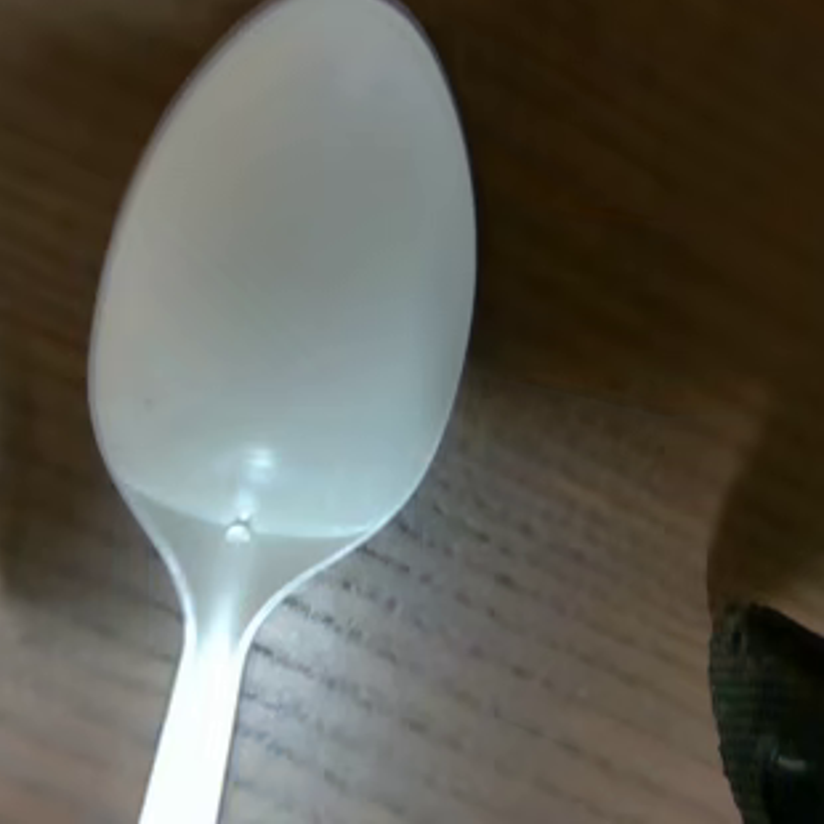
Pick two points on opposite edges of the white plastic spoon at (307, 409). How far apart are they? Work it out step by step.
Real span ≈ 3.9 cm
Edge pixels: (87, 378), (445, 429)
Span in the image = √((445 - 87)² + (429 - 378)²) = 362 px
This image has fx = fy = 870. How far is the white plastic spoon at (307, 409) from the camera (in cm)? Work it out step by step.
Depth = focal length · real span / span in the image = 870 · 3.9 / 362 = 9.4 cm
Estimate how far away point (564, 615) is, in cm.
10.3
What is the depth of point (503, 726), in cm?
11.0
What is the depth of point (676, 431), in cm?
9.3
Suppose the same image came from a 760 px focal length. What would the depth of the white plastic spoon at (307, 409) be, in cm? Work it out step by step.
Depth = focal length · real span / span in the image = 760 · 3.9 / 362 = 8.2 cm
